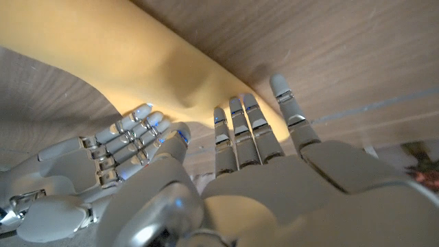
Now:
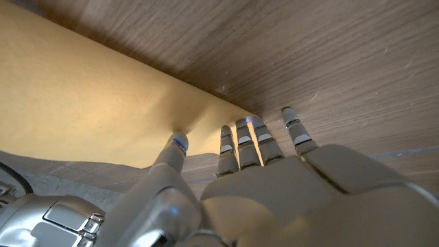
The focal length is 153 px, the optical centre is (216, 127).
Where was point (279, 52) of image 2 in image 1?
out of view
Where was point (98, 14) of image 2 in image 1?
out of view
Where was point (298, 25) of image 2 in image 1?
out of view
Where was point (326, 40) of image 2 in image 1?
out of view
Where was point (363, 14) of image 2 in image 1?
out of view
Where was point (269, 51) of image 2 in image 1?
out of view
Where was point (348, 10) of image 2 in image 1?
out of view
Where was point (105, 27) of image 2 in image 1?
out of view
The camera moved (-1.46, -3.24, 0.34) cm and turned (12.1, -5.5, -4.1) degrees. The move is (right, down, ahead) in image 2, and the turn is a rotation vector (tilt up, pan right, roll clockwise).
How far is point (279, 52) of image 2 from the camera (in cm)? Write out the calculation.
Same point in image 1: out of view, so can't triangulate
Estimated depth ≈ 10.5 cm
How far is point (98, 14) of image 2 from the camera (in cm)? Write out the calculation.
Same point in image 1: out of view, so can't triangulate
Estimated depth ≈ 9.9 cm
